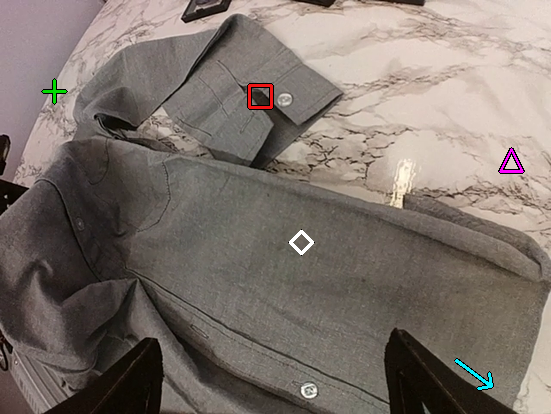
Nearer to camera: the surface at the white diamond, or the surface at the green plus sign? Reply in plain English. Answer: The surface at the white diamond sits closer.
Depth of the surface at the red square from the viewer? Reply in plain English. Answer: It's roughly 239 mm from the lens.
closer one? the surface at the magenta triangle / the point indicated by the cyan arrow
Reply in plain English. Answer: I'd say the point indicated by the cyan arrow.
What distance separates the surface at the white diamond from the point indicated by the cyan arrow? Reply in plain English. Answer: 162 mm
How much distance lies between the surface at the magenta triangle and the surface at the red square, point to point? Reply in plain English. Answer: Close to 204 mm.
